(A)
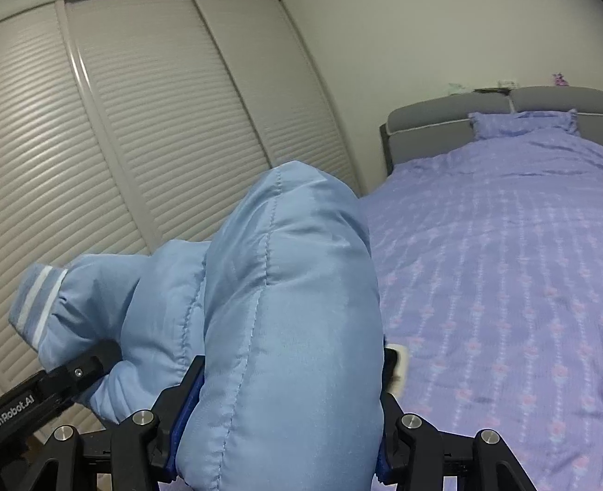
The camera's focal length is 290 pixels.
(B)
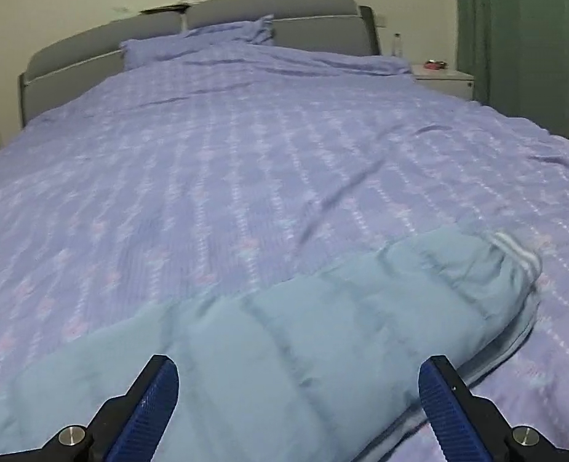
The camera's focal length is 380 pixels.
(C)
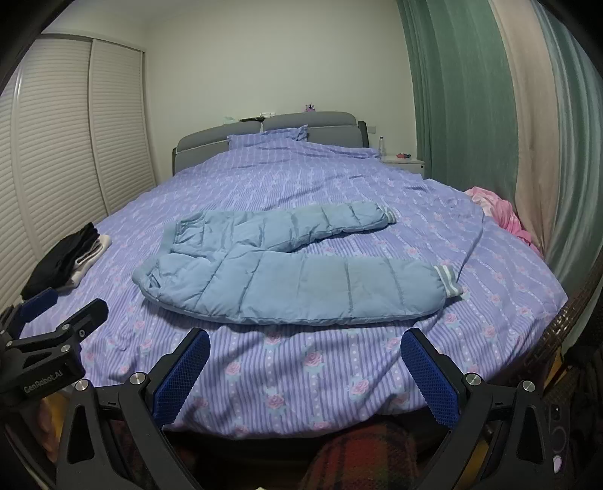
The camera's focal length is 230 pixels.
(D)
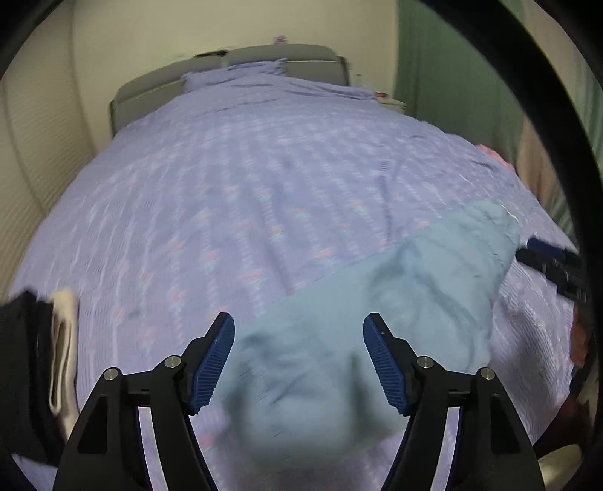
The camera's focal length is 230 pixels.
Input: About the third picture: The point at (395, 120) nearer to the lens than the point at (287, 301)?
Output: no
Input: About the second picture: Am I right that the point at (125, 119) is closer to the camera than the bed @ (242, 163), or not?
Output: no
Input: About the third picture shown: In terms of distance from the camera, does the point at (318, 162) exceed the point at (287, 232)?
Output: yes
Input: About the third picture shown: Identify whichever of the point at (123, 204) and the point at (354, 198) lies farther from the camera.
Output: point at (123, 204)
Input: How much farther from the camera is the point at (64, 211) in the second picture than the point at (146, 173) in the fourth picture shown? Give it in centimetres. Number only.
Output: 7.7
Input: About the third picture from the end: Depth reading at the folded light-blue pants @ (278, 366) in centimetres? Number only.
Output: 22.5
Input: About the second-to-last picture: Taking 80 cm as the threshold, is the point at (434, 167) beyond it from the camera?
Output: yes
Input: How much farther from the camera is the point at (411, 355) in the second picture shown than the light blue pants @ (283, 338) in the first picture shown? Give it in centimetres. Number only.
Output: 15.0
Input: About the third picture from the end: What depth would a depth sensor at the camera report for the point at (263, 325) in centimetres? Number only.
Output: 25.1
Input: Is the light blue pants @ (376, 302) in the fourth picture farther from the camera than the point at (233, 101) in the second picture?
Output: no
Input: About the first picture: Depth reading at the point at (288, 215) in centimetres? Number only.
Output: 10.7
